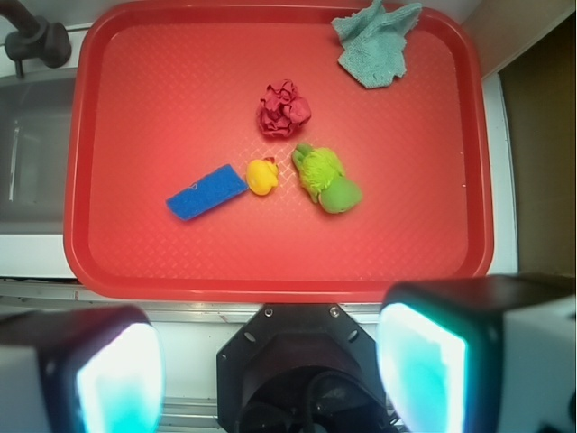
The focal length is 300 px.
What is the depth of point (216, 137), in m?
0.295
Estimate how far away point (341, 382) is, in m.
0.194
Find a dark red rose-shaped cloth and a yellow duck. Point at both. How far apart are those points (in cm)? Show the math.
Dark red rose-shaped cloth: pixel (283, 108), depth ≈ 27.1 cm
Yellow duck: pixel (262, 176), depth ≈ 27.8 cm
Offset in the image plane ≈ 6.4 cm
Depth offset = 27.8 - 27.1 = 0.7 cm
Straight-line distance = √(offset in the image plane² + depth offset²) = √(6.4² + 0.7²) = 6.4 cm
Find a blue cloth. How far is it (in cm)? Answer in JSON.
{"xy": [376, 43], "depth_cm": 28.4}
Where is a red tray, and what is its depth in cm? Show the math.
Pixel: (135, 117)
Edges: (69, 151), (487, 151)
Size in pixels = 487 - 69 = 418 px
Real size ≈ 41.1 cm
Depth = focal length · real size / size in pixels = 300 · 41.1 / 418 = 29.5 cm
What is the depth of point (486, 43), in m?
0.277
